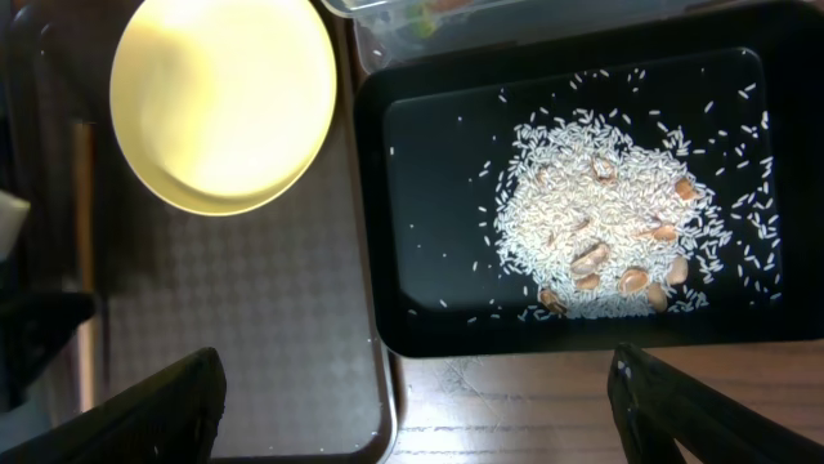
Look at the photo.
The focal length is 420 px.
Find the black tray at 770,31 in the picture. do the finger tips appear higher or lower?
lower
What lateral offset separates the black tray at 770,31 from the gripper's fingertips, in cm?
21.1 cm to the right
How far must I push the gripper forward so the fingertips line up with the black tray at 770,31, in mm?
199 mm
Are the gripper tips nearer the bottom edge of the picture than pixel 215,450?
no
